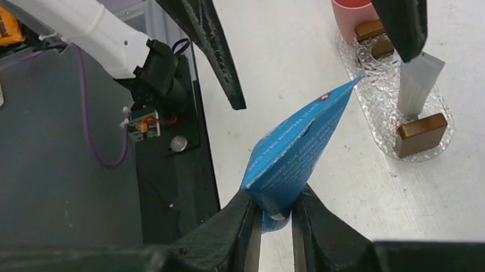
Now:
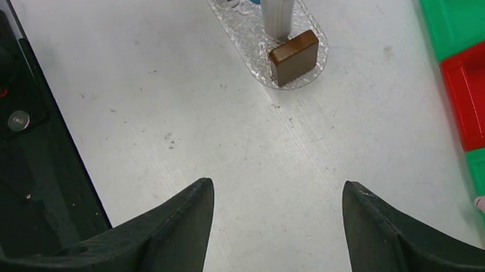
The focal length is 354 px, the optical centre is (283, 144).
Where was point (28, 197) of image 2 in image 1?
[170, 205]
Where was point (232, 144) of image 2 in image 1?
[345, 201]
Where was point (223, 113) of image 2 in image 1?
[343, 171]
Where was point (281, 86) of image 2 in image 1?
[401, 157]
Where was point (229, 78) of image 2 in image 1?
[354, 141]
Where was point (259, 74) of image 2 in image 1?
[382, 143]
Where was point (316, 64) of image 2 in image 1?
[440, 144]
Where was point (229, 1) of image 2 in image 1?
[369, 76]
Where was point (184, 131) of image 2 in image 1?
hidden
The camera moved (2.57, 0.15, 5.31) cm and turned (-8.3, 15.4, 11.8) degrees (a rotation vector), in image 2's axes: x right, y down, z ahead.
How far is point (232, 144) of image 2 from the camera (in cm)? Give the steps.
In image 1: (345, 201)
Lens distortion: small
Without the rotation = (345, 201) rotated by (8.3, -15.4, -11.8) degrees = (254, 145)
Shift in x = 254 - 232 = 22 px
Pixels from centre = 254 - 283 = -29 px
Depth = (focal length * move right - pixels from centre * move ahead) / shift = (354 * 2.57 - (-29) * 5.31) / 22 = (909.78 - (-153.99)) / 22 = 1063.77 / 22 = 48.4 cm
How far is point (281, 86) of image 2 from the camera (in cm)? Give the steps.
In image 1: (401, 157)
Lens distortion: small
Without the rotation = (401, 157) rotated by (8.3, -15.4, -11.8) degrees = (298, 92)
Shift in x = 298 - 281 = 17 px
Pixels from centre = 298 - 283 = 15 px
Depth = (focal length * move right - pixels from centre * move ahead) / shift = (354 * 2.57 - 15 * 5.31) / 17 = (909.78 - 79.65) / 17 = 830.13 / 17 = 48.8 cm
